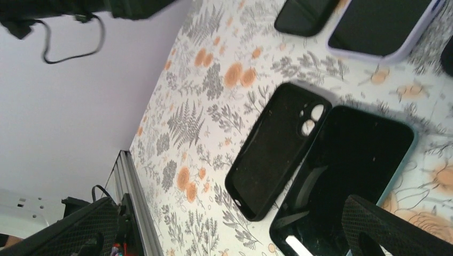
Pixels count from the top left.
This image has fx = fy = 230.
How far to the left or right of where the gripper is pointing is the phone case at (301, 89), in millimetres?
Looks like 72 millimetres to the right.
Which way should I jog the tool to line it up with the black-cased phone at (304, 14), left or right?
Right, judging by the image.
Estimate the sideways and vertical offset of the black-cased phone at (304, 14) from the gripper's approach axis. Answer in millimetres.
The gripper should go 82 millimetres to the right and 79 millimetres up.
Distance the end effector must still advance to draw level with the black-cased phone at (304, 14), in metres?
Roughly 0.230 metres.
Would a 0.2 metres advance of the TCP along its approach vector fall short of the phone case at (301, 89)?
no
